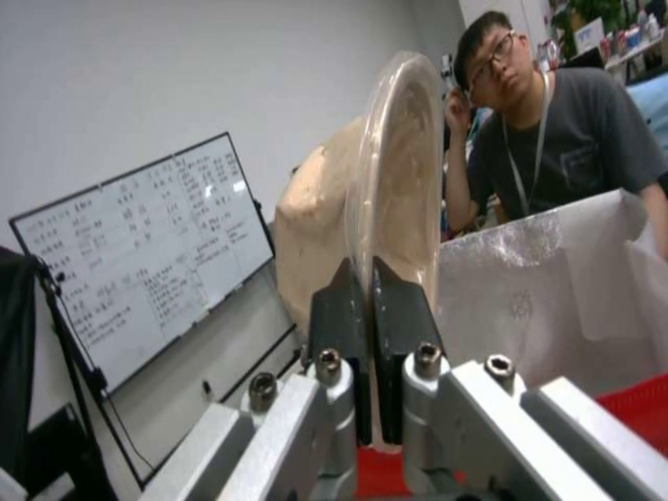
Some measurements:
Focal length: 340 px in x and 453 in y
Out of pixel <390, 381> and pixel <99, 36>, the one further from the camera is pixel <99, 36>.
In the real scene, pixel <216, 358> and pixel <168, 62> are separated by 1.72 metres, point to point.
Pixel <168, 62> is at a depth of 2.51 metres.
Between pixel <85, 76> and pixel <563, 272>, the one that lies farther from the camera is pixel <85, 76>.
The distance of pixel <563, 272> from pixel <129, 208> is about 2.41 metres.
